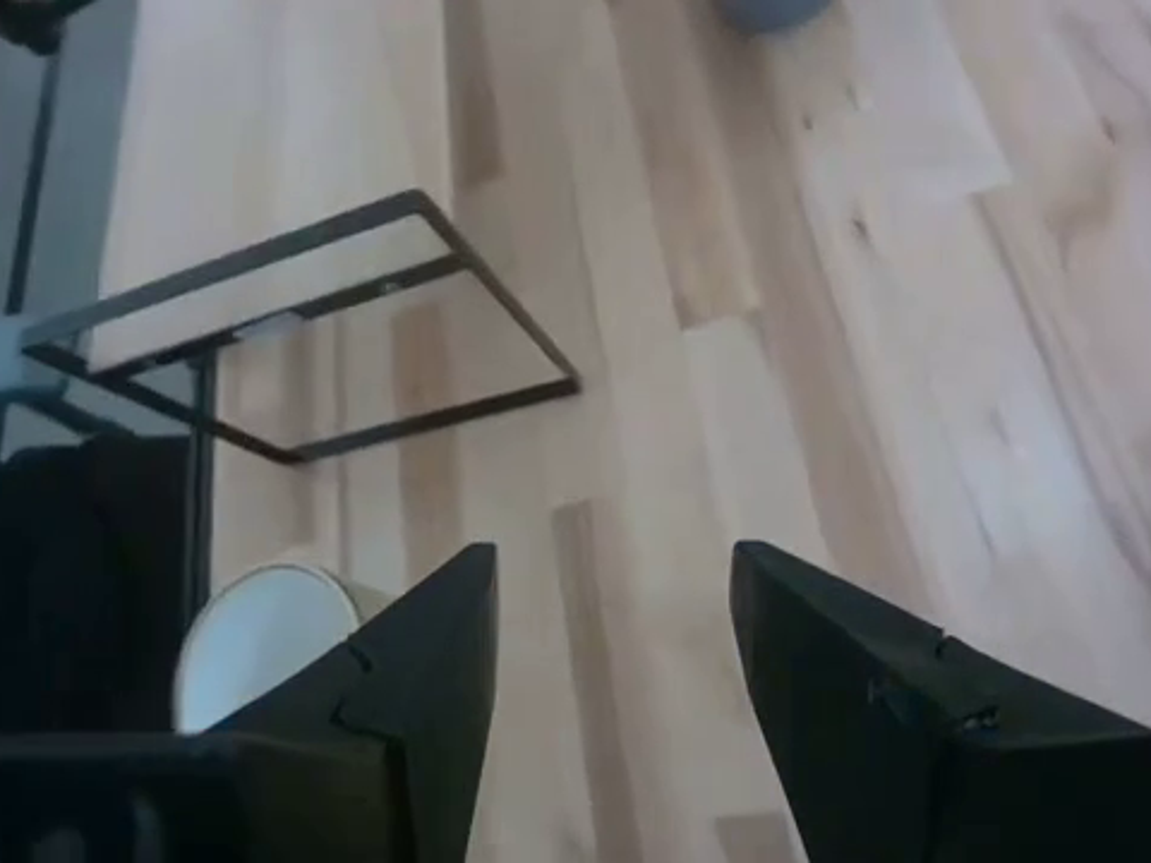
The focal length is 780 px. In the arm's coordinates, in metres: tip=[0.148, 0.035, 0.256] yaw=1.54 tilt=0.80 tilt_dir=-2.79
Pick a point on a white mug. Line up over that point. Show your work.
White mug: pixel (264, 648)
Going straight down, the gripper lands at: (787, 679)
Offset right in the picture ≈ -0.215 m
Offset up in the picture ≈ 0.012 m
Picture right, in the arm's axes = (cos(yaw), sin(yaw)) = (cos(1.54), sin(1.54)) = (0.031, 1.000)
Picture up, in the arm's axes = (-sin(yaw), cos(yaw)) = (-1.000, 0.031)
Move = offset right × picture right + offset up × picture up = -0.215 × (0.031, 1.000) + 0.012 × (-1.000, 0.031) = (-0.019, -0.215) m
Goal = tip + move = (0.148, 0.035) + (-0.019, -0.215) = (0.129, -0.180) m
Distance to move = √((-0.019)² + (-0.215)²) = 0.216 m
Lined up before moving (within 0.02 m)? 0.216 ≥ 0.02, so no
